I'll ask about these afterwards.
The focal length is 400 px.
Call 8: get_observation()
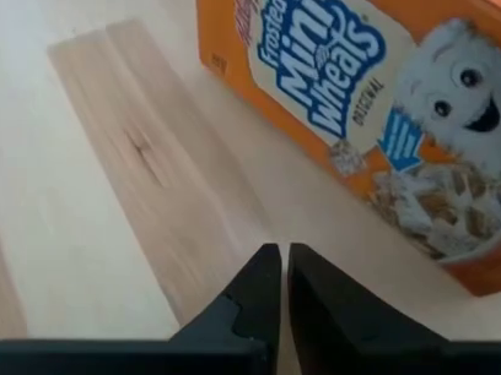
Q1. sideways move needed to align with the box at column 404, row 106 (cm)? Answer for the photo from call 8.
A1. Right by 2.4 centimeters.

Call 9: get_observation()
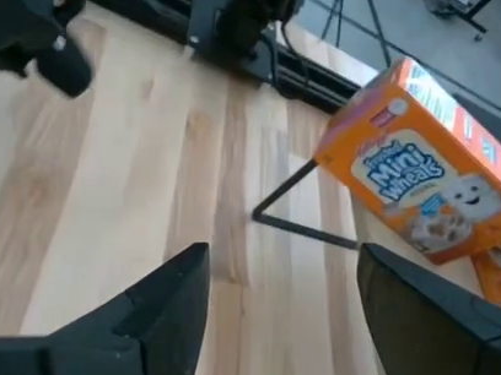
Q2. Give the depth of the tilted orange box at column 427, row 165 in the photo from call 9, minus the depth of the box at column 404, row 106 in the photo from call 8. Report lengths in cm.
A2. 14.6 centimeters.

